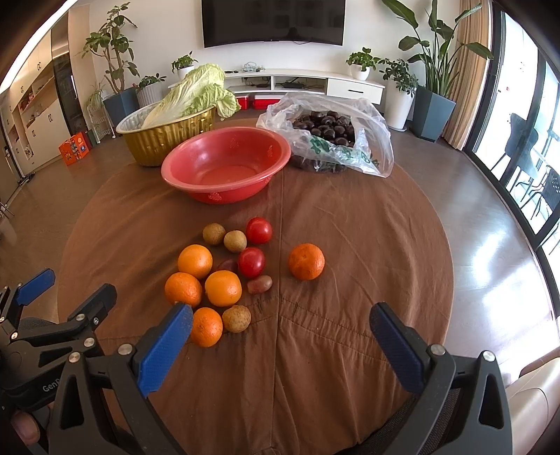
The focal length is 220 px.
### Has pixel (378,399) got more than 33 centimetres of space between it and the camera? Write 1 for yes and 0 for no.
0

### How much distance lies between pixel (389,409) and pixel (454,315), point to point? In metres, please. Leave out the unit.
0.821

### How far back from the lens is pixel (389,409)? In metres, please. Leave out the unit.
0.134

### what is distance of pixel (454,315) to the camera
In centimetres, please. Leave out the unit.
64.2

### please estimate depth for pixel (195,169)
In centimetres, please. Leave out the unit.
33.2

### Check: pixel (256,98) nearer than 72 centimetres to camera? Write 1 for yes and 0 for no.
0

